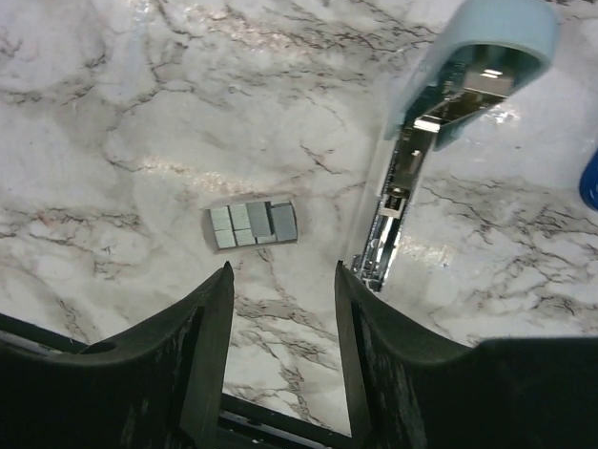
Q: From this vantage point, how far off is the surface at (295, 341), in m? Number only.
A: 0.265
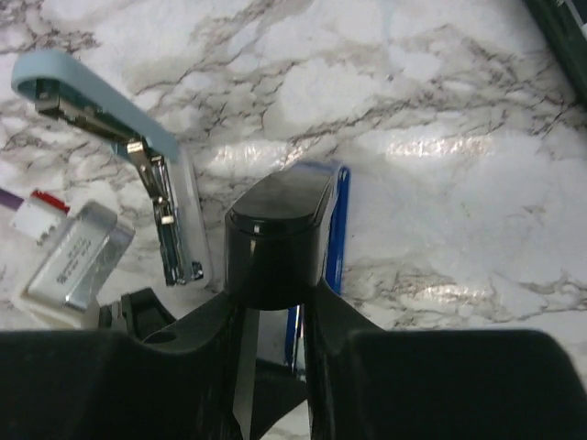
Q: From this vantage point, how far off is the surface at (139, 312), in m? Number only.
A: 0.190
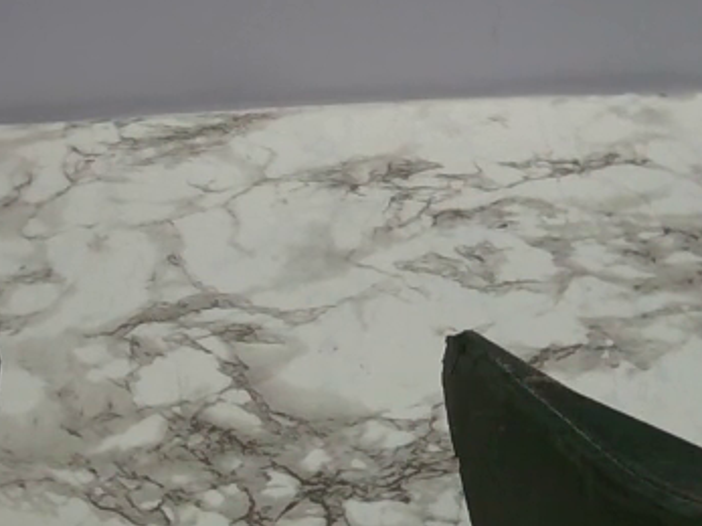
Q: From this vantage point, how far off is the surface at (440, 261), in m? Number only.
A: 0.524
